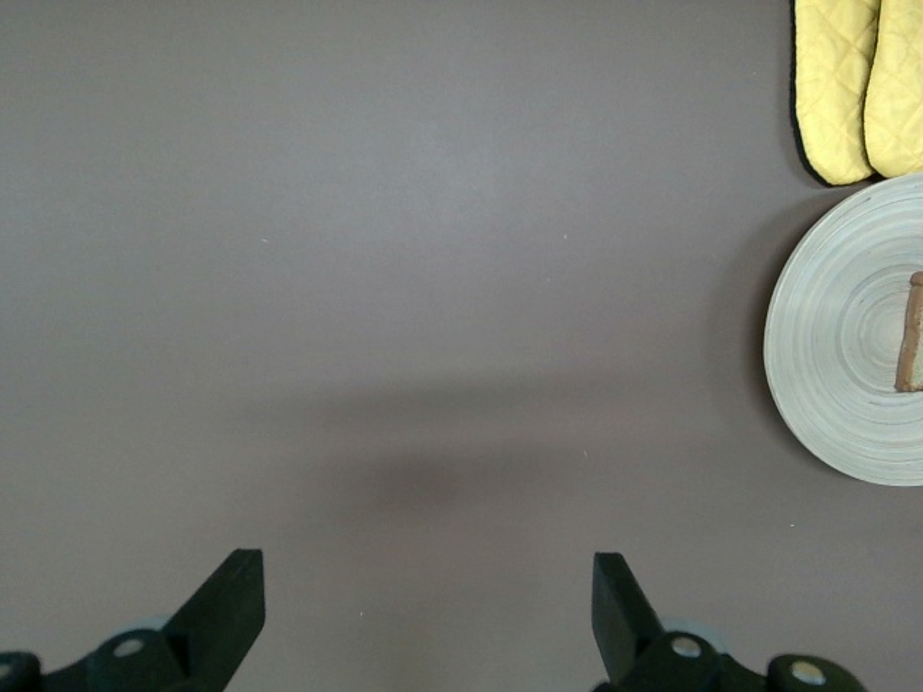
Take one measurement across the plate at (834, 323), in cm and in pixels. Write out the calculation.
Physical span ≈ 26.1 cm
Edge pixels: (843, 202), (843, 472)
Span in pixels = 472 - 202 = 270 px
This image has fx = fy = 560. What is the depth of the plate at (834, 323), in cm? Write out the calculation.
Distance from the camera = focal length · physical span / span in pixels = 560 · 26.1 / 270 = 54.1 cm
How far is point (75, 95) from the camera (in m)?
0.494
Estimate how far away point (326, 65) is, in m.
0.498
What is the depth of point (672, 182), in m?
0.525
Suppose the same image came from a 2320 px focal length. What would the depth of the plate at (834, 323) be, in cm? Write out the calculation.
Distance from the camera = focal length · physical span / span in pixels = 2320 · 26.1 / 270 = 224.3 cm
